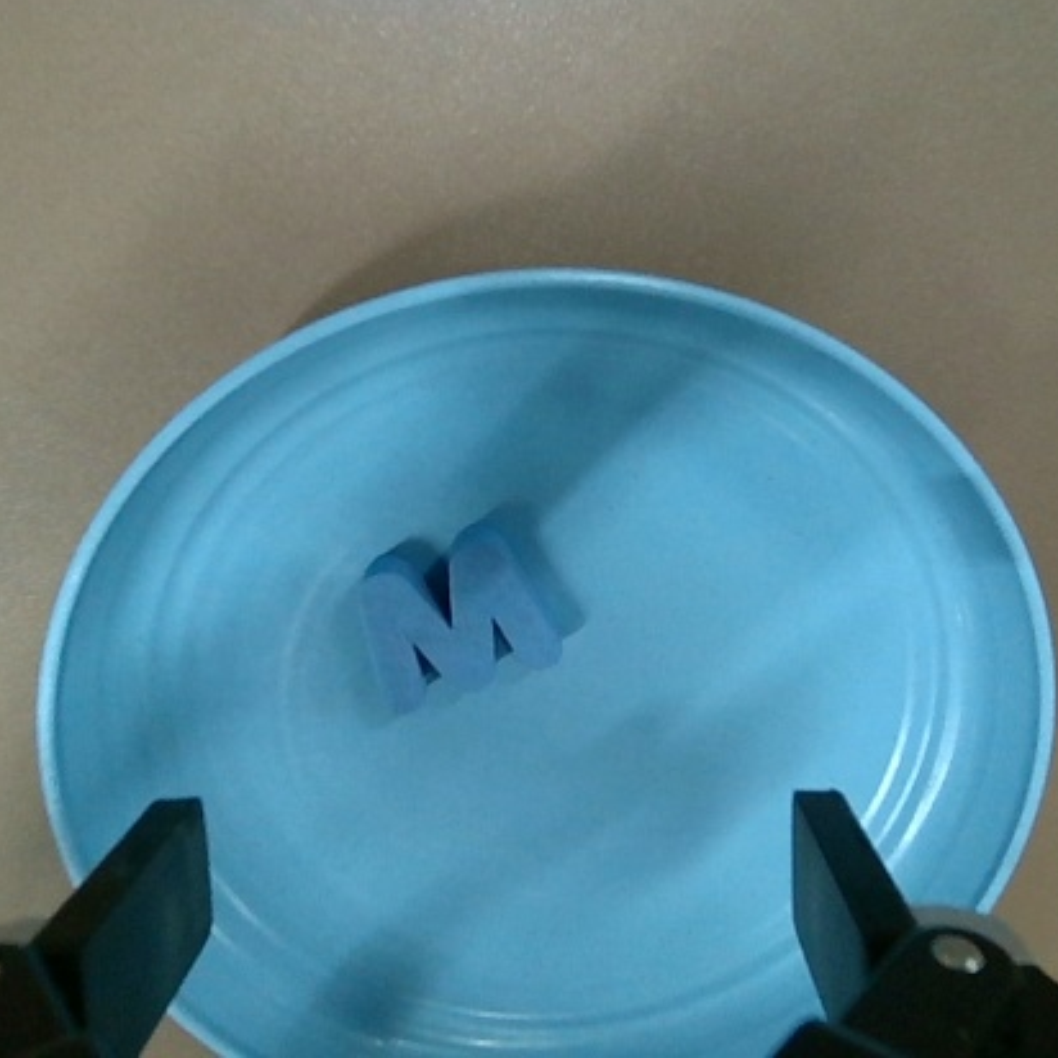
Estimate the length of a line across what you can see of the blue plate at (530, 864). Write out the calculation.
True span ~ 19.0 cm
Edge pixels: (44, 663), (1051, 663)
Span in pixels = 1051 - 44 = 1007 px
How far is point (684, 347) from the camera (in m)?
0.186
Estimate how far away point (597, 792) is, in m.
0.221
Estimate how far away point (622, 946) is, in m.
0.232
